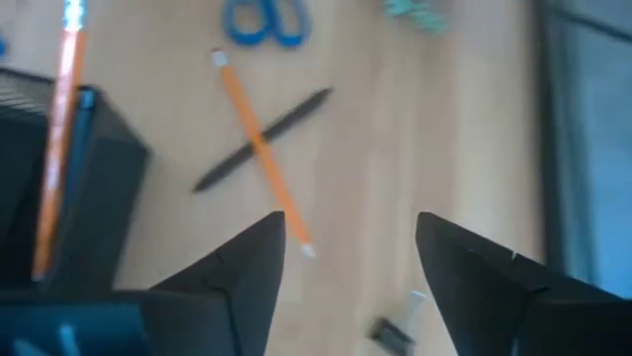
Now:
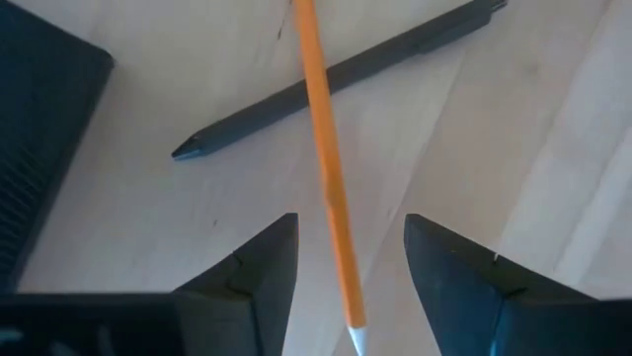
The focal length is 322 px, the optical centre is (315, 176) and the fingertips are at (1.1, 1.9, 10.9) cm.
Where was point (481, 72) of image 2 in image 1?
[333, 122]
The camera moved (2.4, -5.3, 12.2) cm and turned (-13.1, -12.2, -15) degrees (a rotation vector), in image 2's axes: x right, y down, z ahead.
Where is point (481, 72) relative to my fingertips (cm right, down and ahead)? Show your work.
In image 1: (333, 122)
Lens distortion: small
With the camera's turn undone = (333, 122) rotated by (13.1, 12.2, 15) degrees = (432, 55)
Shift in x = 432 - 481 = -49 px
Pixels from centre = 432 - 315 = 117 px
Depth = (focal length · move right - pixels from centre · move ahead) / shift = (322 · 2.4 - 117 · 12.2) / (-49) = (772.8 - 1427.4) / (-49) = -654.6 / (-49) = 13.4 cm
Right of the camera = (x - centre x) · depth / focal length = (481 - 315) · 13.4 / 322 = 6.9 cm
Down from the camera = (y - centre y) · depth / focal length = (72 - 176) · 13.4 / 322 = -4.3 cm
From the fingertips = (right, down, depth) - fingertips = (6.9, -4.3, 13.4) - (1.1, 1.9, 10.9) = (5.8, -6.2, 2.5) cm
If I closed now, would that point be between the fingertips? no
